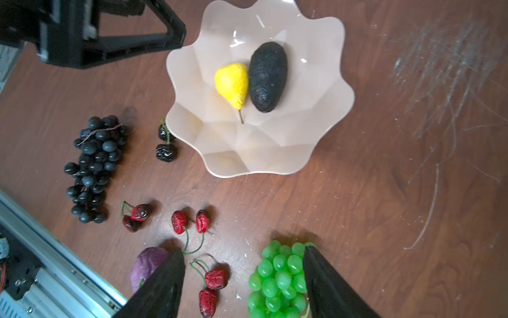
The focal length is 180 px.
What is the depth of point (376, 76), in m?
0.27
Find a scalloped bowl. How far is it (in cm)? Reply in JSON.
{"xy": [270, 145], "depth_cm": 26.2}
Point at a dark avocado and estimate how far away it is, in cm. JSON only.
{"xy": [268, 60], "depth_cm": 23.6}
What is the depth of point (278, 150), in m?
0.25
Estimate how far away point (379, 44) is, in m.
0.28
